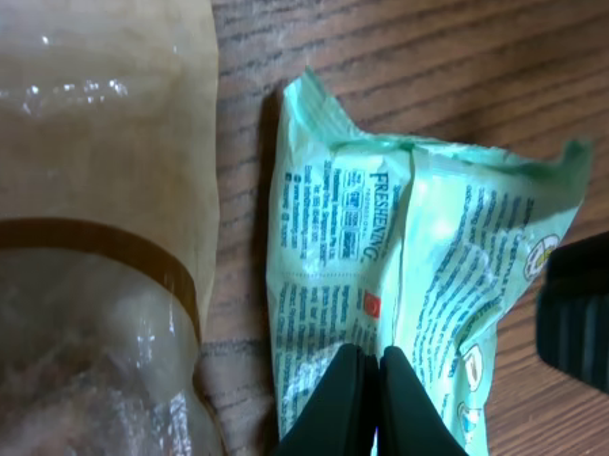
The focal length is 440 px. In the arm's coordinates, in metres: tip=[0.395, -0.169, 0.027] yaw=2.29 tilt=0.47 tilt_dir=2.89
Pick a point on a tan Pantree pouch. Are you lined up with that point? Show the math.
Tan Pantree pouch: pixel (76, 212)
Spot straight below the gripper: (318, 307)
Error right in the picture ≈ -0.054 m
Error up in the picture ≈ 0.034 m
Picture right, in the arm's axes = (cos(yaw), sin(yaw)) = (cos(2.29), sin(2.29)) = (-0.659, 0.752)
Picture up, in the arm's axes = (-sin(yaw), cos(yaw)) = (-0.752, -0.659)
Move = error right × picture right + error up × picture up = -0.054 × (-0.659, 0.752) + 0.034 × (-0.752, -0.659) = (0.010, -0.063) m
Target = tip + move = (0.395, -0.169) + (0.010, -0.063) = (0.405, -0.232) m
Length of the move = √(0.010² + (-0.063)²) = 0.064 m
Lined up (within 0.02 m)? 0.064 ≥ 0.02, so no
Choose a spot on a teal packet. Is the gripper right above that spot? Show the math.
Teal packet: pixel (419, 223)
Spot straight below the gripper: (318, 307)
Error right in the picture ≈ 0.011 m
Error up in the picture ≈ 0.032 m
Picture right, in the arm's axes = (cos(yaw), sin(yaw)) = (cos(2.29), sin(2.29)) = (-0.659, 0.752)
Picture up, in the arm's axes = (-sin(yaw), cos(yaw)) = (-0.752, -0.659)
Move = error right × picture right + error up × picture up = 0.011 × (-0.659, 0.752) + 0.032 × (-0.752, -0.659) = (-0.031, -0.013) m
Target = tip + move = (0.395, -0.169) + (-0.031, -0.013) = (0.364, -0.182) m
Length of the move = √((-0.031)² + (-0.013)²) = 0.034 m
Lined up (within 0.02 m)? 0.034 ≥ 0.02, so no
